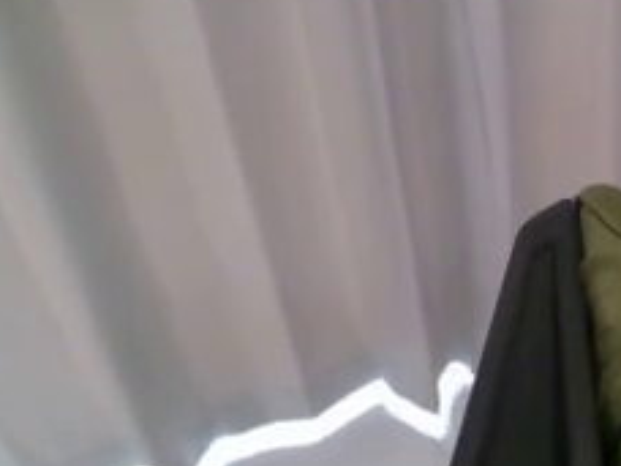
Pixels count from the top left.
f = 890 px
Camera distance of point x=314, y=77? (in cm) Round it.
I'd say 118cm.
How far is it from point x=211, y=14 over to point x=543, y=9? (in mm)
It's about 455mm.
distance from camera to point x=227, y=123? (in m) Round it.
Approximately 1.18m.
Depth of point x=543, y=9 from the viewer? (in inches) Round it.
That's 48in.
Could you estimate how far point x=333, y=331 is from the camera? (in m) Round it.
1.39m.
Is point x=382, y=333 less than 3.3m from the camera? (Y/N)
Y
